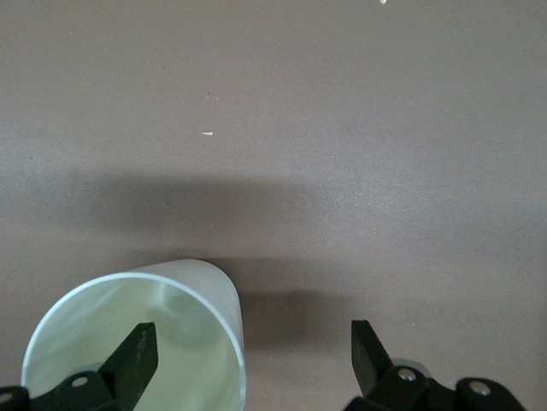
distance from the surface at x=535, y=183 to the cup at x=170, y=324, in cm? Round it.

23

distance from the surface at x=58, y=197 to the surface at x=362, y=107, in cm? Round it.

18

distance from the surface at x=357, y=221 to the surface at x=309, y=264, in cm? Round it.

4

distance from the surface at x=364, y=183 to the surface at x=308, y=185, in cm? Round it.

3

